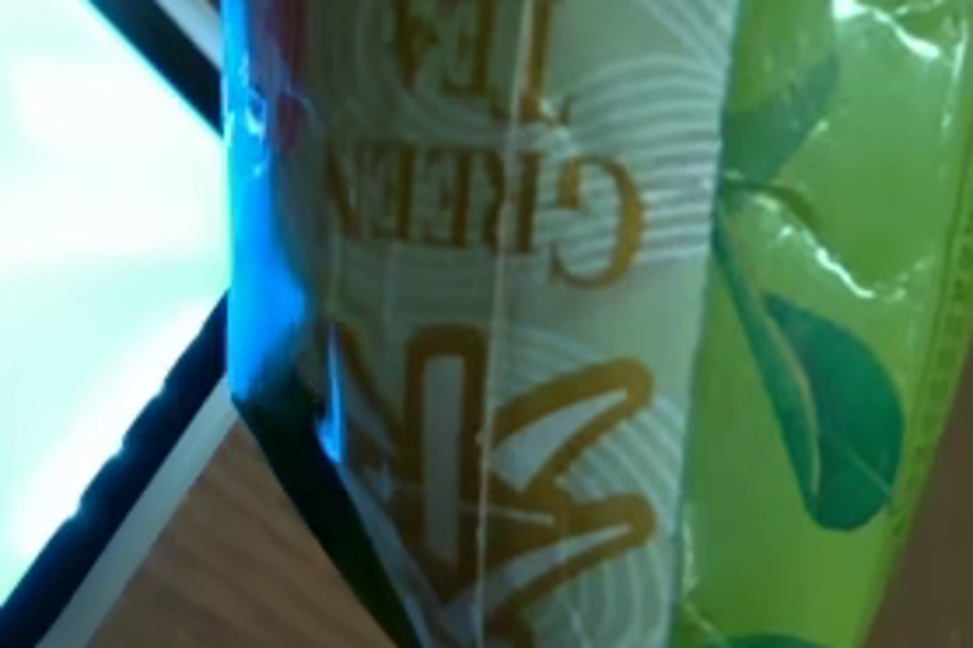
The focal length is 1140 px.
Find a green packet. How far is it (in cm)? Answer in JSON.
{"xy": [645, 1], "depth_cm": 6.1}
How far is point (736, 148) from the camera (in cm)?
6.3
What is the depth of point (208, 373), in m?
0.154
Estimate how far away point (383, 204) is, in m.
0.064
